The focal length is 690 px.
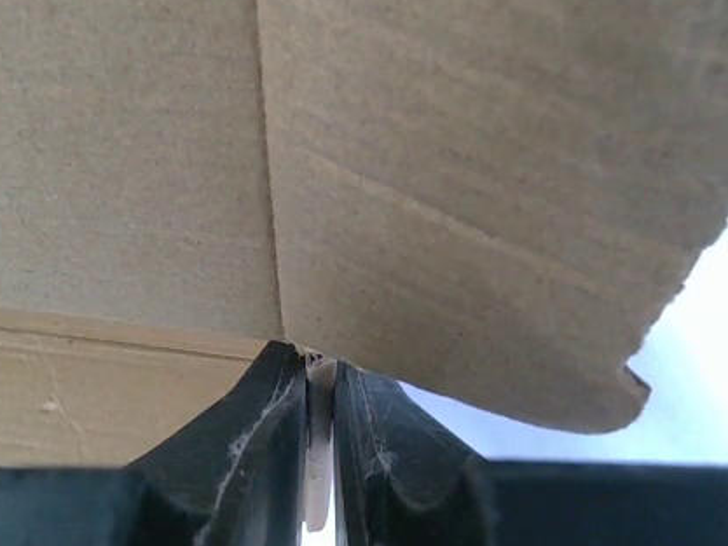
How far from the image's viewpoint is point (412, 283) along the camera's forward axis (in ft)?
0.299

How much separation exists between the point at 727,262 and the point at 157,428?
171 millimetres

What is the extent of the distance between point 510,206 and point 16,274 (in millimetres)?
81

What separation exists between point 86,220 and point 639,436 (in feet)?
0.574

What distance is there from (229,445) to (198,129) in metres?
0.039

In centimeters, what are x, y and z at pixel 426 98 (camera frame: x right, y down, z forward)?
(0.6, -1.8, 7.1)

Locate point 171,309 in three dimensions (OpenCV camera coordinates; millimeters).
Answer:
(-31, 6, 108)

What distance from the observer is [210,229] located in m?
0.094

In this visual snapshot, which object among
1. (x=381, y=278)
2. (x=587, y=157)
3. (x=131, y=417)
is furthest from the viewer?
(x=131, y=417)

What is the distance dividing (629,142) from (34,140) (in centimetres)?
7.2

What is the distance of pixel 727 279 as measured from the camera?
20.1 cm

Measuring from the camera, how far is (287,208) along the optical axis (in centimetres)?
8.8

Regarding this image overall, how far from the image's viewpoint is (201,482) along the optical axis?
7.1 cm

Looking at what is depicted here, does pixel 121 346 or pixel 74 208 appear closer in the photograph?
pixel 74 208

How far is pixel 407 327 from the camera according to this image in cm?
9.8

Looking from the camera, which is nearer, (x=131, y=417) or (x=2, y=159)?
(x=2, y=159)

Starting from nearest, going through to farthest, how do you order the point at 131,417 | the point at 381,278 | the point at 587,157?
1. the point at 587,157
2. the point at 381,278
3. the point at 131,417

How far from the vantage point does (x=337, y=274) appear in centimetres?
9.4

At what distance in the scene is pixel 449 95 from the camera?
7.0 cm

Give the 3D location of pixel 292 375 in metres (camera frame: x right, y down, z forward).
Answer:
(-0.012, 0.017, 0.115)

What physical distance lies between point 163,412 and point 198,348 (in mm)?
21

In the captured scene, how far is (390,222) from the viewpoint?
0.085 metres

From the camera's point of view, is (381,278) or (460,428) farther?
(460,428)
